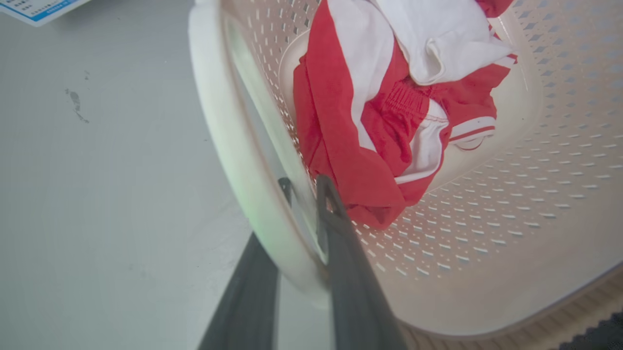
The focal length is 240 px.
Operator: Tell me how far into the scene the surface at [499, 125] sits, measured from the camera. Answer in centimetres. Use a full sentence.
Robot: The photo places the surface at [499, 125] at a depth of 24.0cm.
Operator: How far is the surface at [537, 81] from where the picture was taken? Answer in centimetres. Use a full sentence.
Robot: The surface at [537, 81] is at a depth of 23.9cm.
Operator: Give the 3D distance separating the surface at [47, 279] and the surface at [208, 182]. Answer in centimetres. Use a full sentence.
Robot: As the crow flies, the surface at [47, 279] to the surface at [208, 182] is 21.4cm.
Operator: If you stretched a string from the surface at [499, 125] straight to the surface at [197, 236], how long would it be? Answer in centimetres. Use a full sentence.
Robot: Taking depth into account, the surface at [499, 125] and the surface at [197, 236] are 33.7cm apart.
